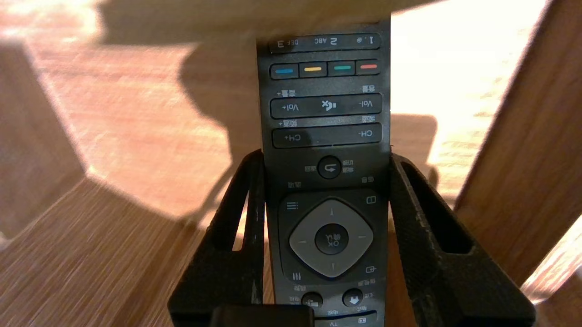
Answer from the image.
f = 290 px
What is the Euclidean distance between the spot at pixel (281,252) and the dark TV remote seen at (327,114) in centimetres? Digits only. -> 5.2
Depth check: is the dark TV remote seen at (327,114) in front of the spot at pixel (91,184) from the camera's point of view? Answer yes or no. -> Yes
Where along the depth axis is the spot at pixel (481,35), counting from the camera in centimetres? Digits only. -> 12.3
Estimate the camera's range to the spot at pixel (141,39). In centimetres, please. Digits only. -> 14.5
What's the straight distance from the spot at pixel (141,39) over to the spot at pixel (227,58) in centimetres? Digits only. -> 4.5
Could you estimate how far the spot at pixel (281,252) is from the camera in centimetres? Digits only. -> 10.7
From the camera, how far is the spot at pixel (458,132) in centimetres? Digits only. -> 14.9
